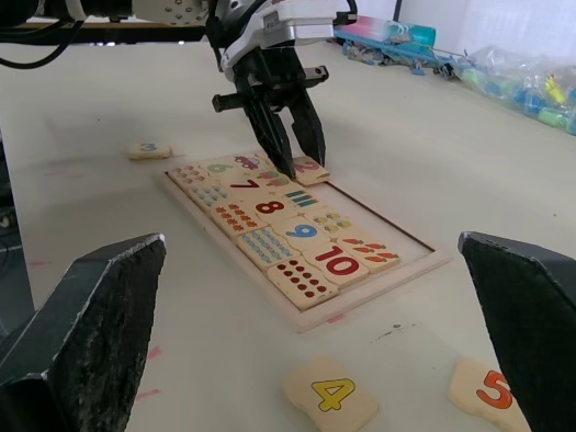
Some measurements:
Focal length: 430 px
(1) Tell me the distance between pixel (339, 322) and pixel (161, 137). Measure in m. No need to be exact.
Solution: The distance is about 0.29 metres.
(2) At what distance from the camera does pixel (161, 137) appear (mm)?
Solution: 431 millimetres from the camera.
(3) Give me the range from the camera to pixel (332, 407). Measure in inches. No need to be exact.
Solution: The depth is 7 inches.
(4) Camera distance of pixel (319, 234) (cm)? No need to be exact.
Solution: It's roughly 30 centimetres from the lens.
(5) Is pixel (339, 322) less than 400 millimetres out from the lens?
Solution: yes
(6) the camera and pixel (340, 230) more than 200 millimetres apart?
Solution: yes
